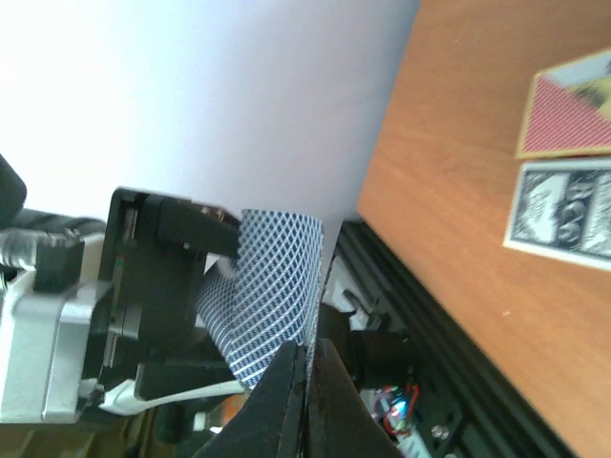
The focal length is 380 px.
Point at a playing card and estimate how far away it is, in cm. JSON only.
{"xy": [560, 212], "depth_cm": 24.2}
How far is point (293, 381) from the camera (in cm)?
7.1
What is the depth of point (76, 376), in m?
0.121
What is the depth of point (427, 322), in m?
0.397
